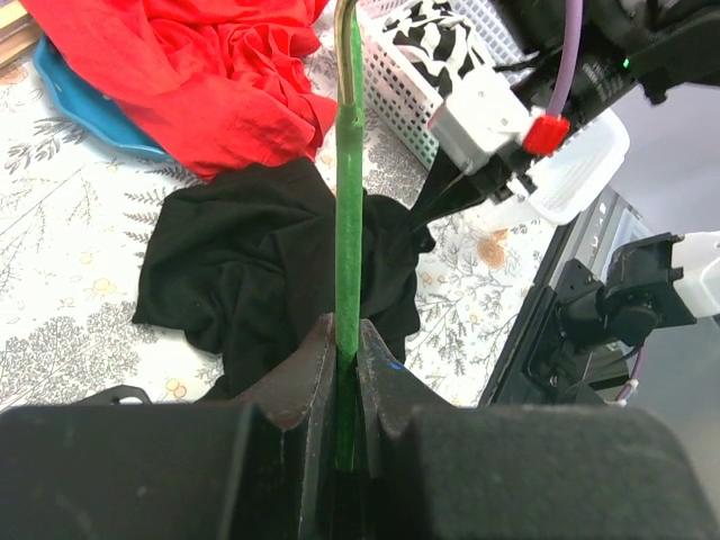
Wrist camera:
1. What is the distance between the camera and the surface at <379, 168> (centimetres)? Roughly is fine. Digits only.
51
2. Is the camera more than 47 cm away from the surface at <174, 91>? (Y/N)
N.
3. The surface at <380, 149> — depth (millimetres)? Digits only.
521
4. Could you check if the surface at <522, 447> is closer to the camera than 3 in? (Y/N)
Y.
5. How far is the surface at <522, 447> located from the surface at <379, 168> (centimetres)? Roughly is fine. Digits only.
49
